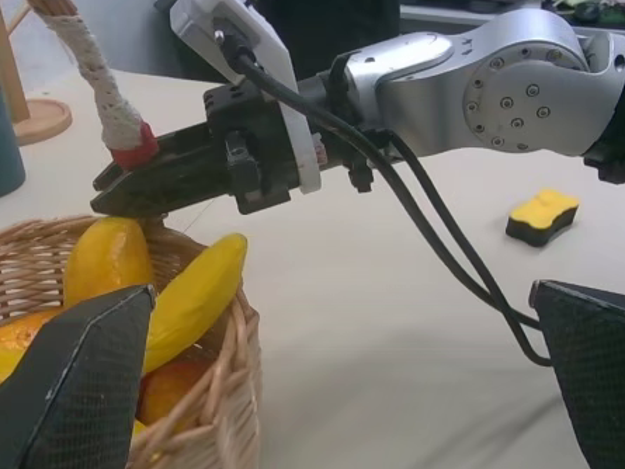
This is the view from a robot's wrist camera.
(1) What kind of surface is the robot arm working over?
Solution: A pale, smooth tabletop.
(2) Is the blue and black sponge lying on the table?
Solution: The sponge is yellow and black, not blue.
(3) i need the depth for the point located at [108, 259]
Solution: 26.7 cm or so.
(4) What is the Euclidean distance between the point located at [108, 259] and the surface at [93, 358]?
Solution: Approximately 20.7 cm.
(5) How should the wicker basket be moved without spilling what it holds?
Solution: Keep it upright and lift gently.
(6) What is the distance between the camera and the surface at [28, 162]?
Solution: That's 59.5 cm.
